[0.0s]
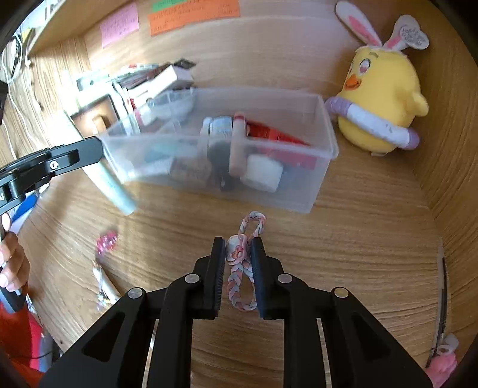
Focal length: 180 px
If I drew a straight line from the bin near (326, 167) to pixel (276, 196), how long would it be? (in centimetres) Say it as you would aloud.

six centimetres

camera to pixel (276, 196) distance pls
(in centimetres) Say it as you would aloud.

seventeen centimetres

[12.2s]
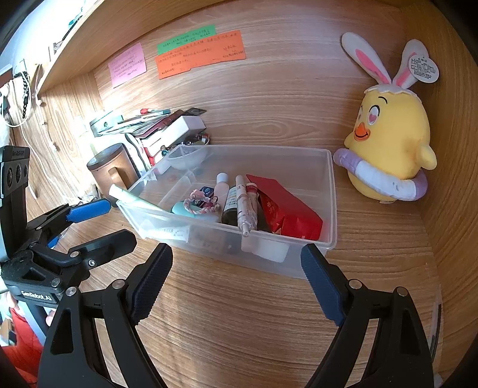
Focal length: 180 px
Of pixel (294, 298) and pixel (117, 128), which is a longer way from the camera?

pixel (117, 128)

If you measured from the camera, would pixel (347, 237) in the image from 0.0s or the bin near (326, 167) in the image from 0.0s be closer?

the bin near (326, 167) in the image from 0.0s

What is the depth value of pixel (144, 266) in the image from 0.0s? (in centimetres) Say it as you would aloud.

fourteen centimetres

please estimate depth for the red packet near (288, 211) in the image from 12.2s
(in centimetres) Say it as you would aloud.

eighteen centimetres

